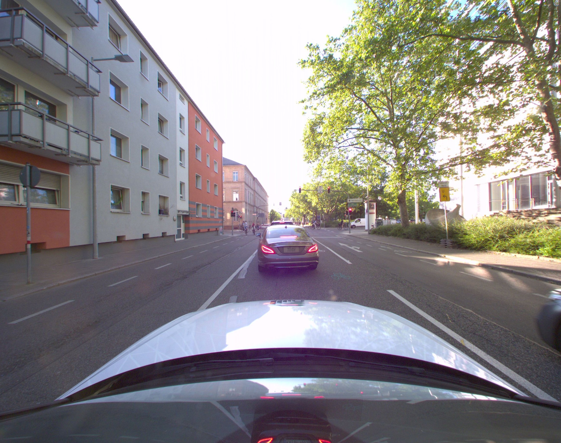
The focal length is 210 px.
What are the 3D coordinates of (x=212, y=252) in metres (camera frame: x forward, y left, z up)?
(11.23, 3.85, -1.72)

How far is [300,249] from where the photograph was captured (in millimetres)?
5862

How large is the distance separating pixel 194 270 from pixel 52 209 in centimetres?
576

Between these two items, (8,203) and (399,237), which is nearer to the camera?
(8,203)

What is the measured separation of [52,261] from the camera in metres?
7.79

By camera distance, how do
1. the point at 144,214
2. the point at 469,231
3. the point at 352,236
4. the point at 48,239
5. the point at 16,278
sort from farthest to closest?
1. the point at 352,236
2. the point at 144,214
3. the point at 469,231
4. the point at 48,239
5. the point at 16,278

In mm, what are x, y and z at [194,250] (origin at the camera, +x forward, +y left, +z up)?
(12405, 5298, -1764)

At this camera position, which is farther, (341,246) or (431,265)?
(341,246)

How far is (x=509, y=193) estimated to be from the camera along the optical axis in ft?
68.3

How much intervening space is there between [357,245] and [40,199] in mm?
15080

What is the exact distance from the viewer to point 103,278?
20.7ft

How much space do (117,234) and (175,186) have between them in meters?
6.46

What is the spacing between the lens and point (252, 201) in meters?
54.3

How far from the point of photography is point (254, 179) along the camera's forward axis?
57203 millimetres

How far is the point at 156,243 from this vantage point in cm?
1394

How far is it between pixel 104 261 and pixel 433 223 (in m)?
16.7

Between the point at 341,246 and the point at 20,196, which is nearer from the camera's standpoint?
the point at 20,196

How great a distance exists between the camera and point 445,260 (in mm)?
8075

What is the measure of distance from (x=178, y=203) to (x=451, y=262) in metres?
17.2

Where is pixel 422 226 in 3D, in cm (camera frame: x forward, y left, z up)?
(1388, -915, -43)

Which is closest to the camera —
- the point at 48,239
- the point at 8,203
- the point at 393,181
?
the point at 8,203

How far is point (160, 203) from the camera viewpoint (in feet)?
48.3

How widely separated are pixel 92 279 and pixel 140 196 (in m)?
7.23
